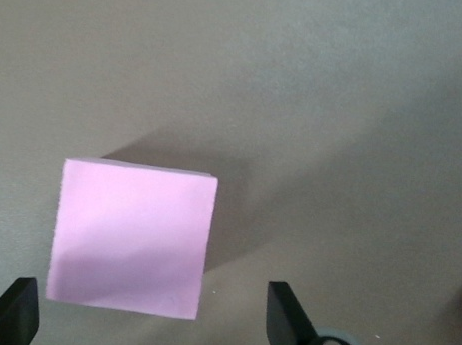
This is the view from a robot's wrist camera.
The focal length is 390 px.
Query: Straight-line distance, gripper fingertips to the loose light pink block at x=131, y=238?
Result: 0.030m
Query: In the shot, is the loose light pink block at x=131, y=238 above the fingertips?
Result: yes
